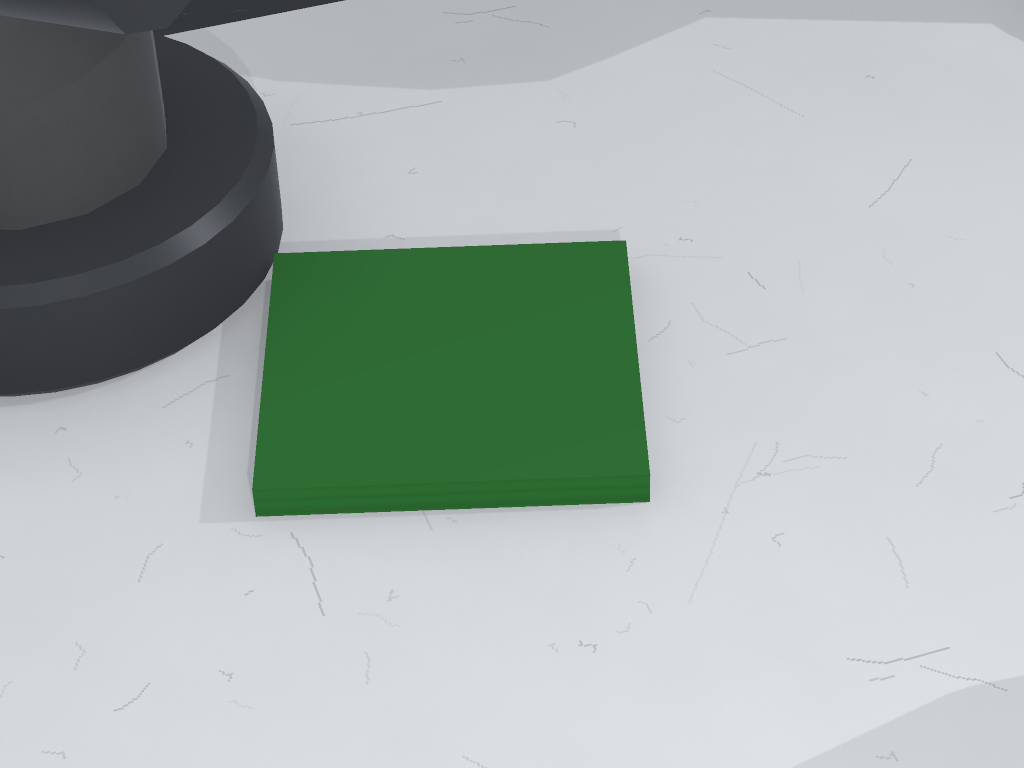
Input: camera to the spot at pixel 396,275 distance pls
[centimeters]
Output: 61.8 cm
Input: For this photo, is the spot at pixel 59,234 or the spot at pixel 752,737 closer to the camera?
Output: The spot at pixel 752,737
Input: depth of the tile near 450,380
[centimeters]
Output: 58.4 cm
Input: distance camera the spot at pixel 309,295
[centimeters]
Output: 61.3 cm
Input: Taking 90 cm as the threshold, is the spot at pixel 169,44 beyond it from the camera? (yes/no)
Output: No
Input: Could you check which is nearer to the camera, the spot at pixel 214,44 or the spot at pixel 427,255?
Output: The spot at pixel 427,255
